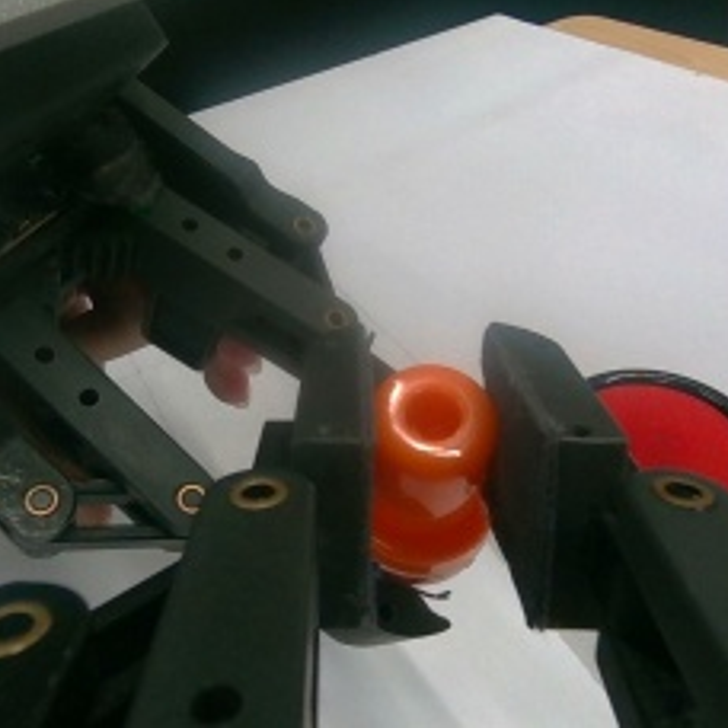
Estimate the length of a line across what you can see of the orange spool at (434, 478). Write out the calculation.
True size ≈ 2.9 cm
Edges: (430, 580), (439, 369)
Size in the image = √((439 − 430)² + (580 − 369)²) = 211 px
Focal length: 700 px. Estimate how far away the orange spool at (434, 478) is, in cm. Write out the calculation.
Distance = focal length × true size ÷ size in the image = 700 × 2.9 ÷ 211 = 9.6 cm
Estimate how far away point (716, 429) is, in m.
0.209
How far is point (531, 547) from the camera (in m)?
0.078
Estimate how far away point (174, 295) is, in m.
0.143
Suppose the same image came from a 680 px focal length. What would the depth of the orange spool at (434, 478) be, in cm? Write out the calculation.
Distance = focal length × true size ÷ size in the image = 680 × 2.9 ÷ 211 = 9.3 cm
